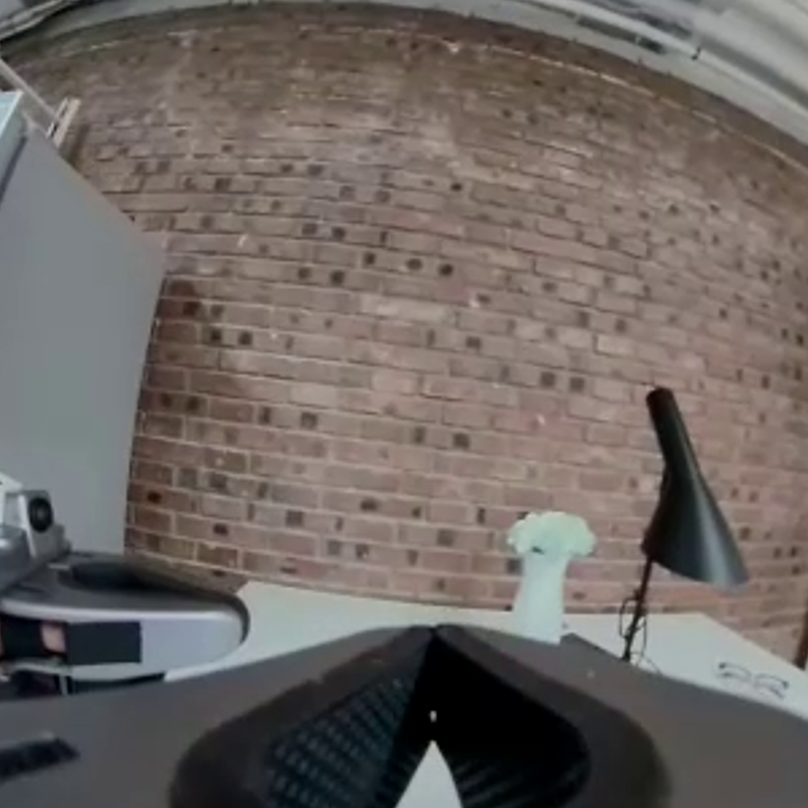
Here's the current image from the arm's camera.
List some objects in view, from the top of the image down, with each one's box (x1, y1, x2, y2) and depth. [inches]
- black desk lamp: [622, 388, 749, 660]; 18.1 in
- white vase: [512, 552, 571, 644]; 24.3 in

